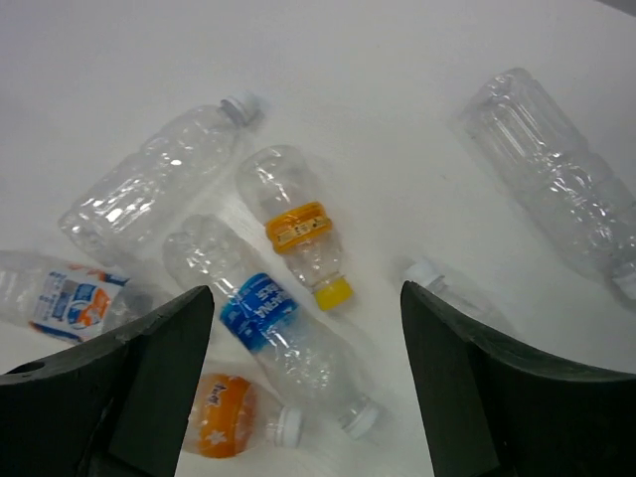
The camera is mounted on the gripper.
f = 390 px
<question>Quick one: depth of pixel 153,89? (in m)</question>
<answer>Approximately 0.429 metres</answer>
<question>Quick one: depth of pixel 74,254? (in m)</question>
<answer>Approximately 0.398 metres</answer>
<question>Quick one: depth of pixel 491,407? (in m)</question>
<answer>Approximately 0.071 metres</answer>
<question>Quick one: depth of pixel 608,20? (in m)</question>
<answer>Approximately 0.386 metres</answer>
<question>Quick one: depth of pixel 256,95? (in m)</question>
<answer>Approximately 0.412 metres</answer>
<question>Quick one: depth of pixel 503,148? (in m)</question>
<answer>Approximately 0.369 metres</answer>
